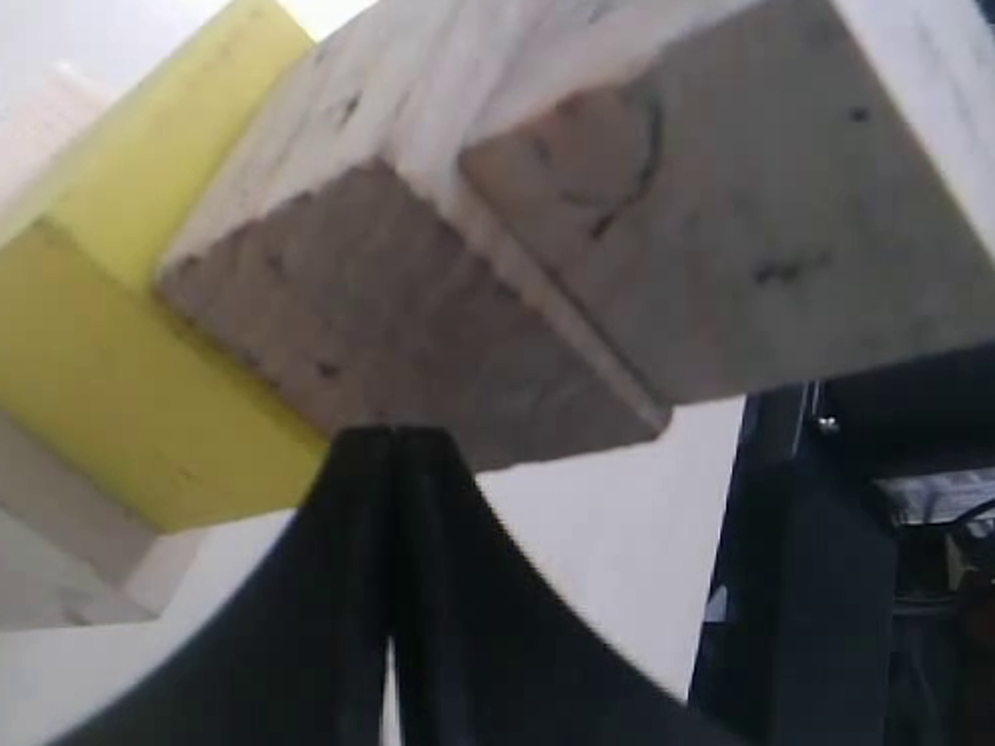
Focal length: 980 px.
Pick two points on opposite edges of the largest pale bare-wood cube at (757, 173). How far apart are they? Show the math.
Real size ≈ 4.9 cm
Edge pixels: (565, 286), (989, 38)
Size in pixels = √((989 - 565)² + (286 - 38)²) = 491 px
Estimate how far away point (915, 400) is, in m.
0.468
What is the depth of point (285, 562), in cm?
8.5
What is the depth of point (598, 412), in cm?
11.7
